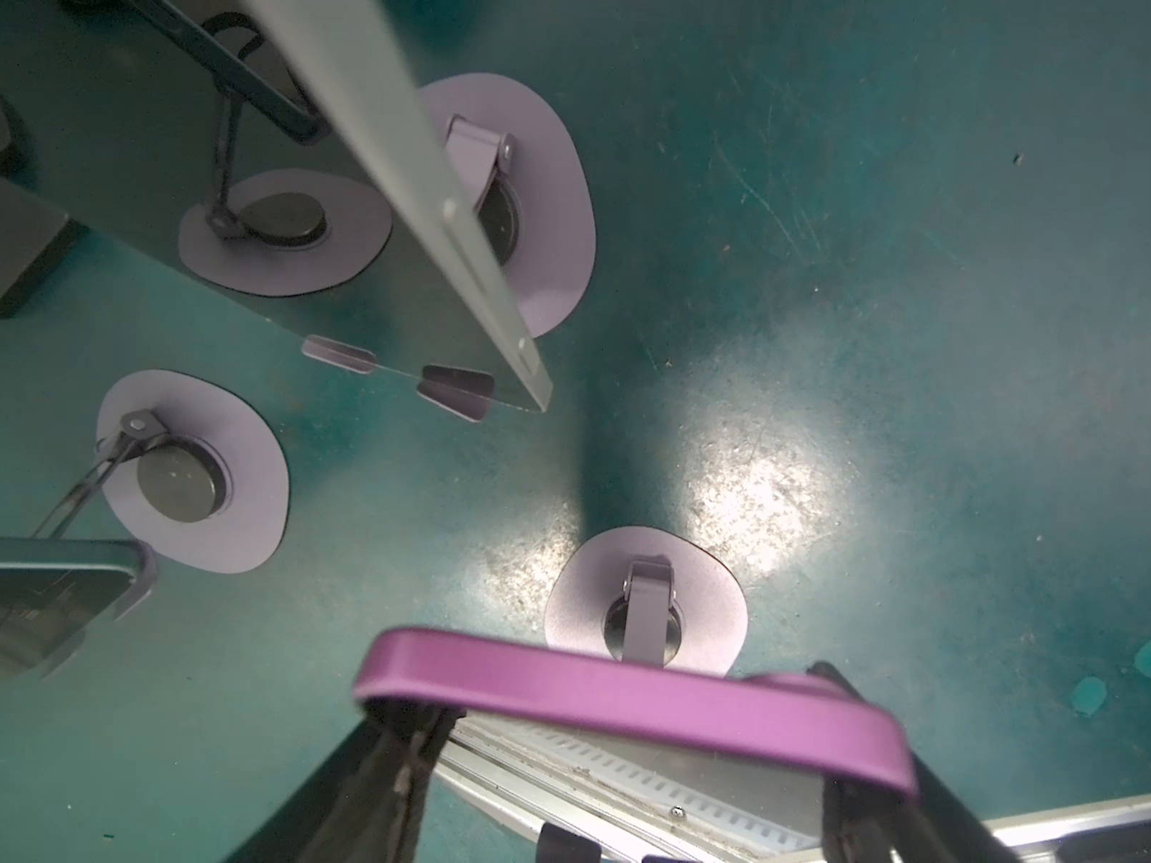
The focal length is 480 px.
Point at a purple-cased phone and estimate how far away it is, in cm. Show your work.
Position in the image: (780, 717)
Endpoints: (367, 655), (907, 745)
Span in pixels = sqrt((907 - 367)^2 + (745 - 655)^2) = 547 px
Actual span ≈ 6.2 cm
Depth = focal length * actual span / span in pixels = 480 * 6.2 / 547 = 5.4 cm
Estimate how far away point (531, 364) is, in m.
0.10
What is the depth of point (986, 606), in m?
0.19
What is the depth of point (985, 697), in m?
0.20
